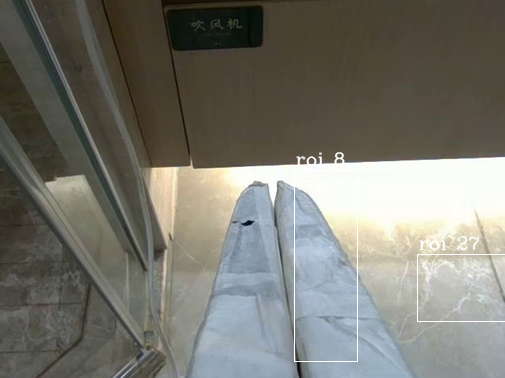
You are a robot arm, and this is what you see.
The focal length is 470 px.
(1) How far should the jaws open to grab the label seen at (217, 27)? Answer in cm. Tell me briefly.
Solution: About 4.2 centimetres across.
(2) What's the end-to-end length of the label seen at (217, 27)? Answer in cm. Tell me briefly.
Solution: About 9.4 centimetres.
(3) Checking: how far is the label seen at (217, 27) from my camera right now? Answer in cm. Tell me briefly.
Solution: Maybe 46.1 centimetres.
